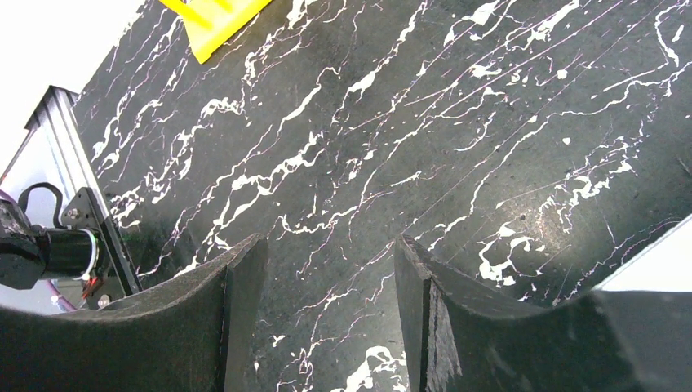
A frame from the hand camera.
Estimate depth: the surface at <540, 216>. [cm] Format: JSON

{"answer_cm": 24.0}

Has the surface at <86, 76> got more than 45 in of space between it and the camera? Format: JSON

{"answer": false}

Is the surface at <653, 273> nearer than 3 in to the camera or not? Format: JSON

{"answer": false}

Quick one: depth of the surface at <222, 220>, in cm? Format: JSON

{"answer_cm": 37.2}

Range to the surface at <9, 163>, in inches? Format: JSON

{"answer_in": 24.8}

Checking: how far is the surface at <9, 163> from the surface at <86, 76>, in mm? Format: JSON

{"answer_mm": 248}

